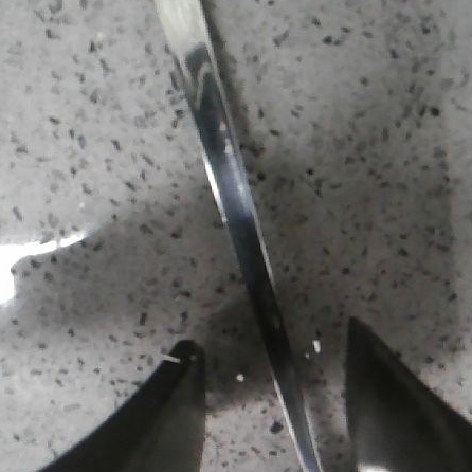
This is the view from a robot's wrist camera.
the slim silver utensil at pixel (181, 13) distance (gripper tips): 3 inches
